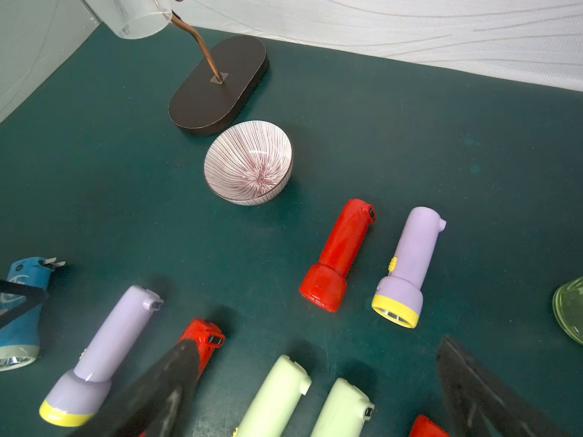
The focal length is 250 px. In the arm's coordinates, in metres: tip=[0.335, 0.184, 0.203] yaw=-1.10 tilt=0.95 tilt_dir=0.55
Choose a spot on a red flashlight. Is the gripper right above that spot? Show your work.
Red flashlight: pixel (323, 287)
Going straight down, the gripper lands at: (332, 352)
Gap right in the image ~ -0.007 m
Gap up in the image ~ 0.055 m
Image right, in the arm's axes = (cos(yaw), sin(yaw)) = (cos(-1.10), sin(-1.10)) = (0.454, -0.891)
Image up, in the arm's axes = (-sin(yaw), cos(yaw)) = (0.891, 0.454)
Move = gap right * image right + gap up * image up = -0.007 * (0.454, -0.891) + 0.055 * (0.891, 0.454) = (0.046, 0.031) m
Goal = tip + move = (0.335, 0.184) + (0.046, 0.031) = (0.381, 0.215) m
Length of the move = sqrt(0.046**2 + 0.031**2) = 0.055 m
Lined up (within 0.02 m)? 0.055 >= 0.02, so no
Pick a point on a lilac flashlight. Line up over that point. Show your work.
Lilac flashlight: pixel (396, 302)
Going straight down, the gripper lands at: (332, 352)
Gap right in the image ~ 0.064 m
Gap up in the image ~ 0.040 m
Image right, in the arm's axes = (cos(yaw), sin(yaw)) = (cos(-1.10), sin(-1.10)) = (0.454, -0.891)
Image up, in the arm's axes = (-sin(yaw), cos(yaw)) = (0.891, 0.454)
Move = gap right * image right + gap up * image up = 0.064 * (0.454, -0.891) + 0.040 * (0.891, 0.454) = (0.065, -0.039) m
Goal = tip + move = (0.335, 0.184) + (0.065, -0.039) = (0.400, 0.145) m
Length of the move = sqrt(0.065**2 + (-0.039)**2) = 0.076 m
Already lined up (within 0.02 m)? 0.076 >= 0.02, so no
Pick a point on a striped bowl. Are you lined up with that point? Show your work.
Striped bowl: pixel (248, 164)
Going straight down, the gripper lands at: (332, 352)
Gap right in the image ~ -0.112 m
Gap up in the image ~ 0.219 m
Image right, in the arm's axes = (cos(yaw), sin(yaw)) = (cos(-1.10), sin(-1.10)) = (0.454, -0.891)
Image up, in the arm's axes = (-sin(yaw), cos(yaw)) = (0.891, 0.454)
Move = gap right * image right + gap up * image up = -0.112 * (0.454, -0.891) + 0.219 * (0.891, 0.454) = (0.144, 0.199) m
Goal = tip + move = (0.335, 0.184) + (0.144, 0.199) = (0.479, 0.383) m
Length of the move = sqrt(0.144**2 + 0.199**2) = 0.246 m
Lined up (within 0.02 m)? 0.246 >= 0.02, so no
